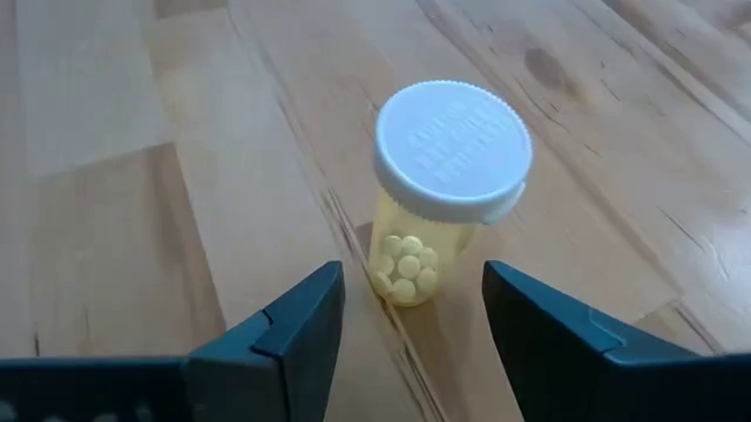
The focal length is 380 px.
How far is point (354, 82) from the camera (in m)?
0.150
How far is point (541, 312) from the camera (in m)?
0.075
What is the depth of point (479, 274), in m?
0.115
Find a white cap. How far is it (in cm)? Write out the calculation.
Position in the image: (452, 160)
Edges: (377, 145), (532, 158)
Size in the image = sqrt((532 - 377)**2 + (158 - 145)**2) = 156 px
Real size ~ 2.5 cm
Depth = focal length * real size / size in the image = 380 * 2.5 / 156 = 6.1 cm
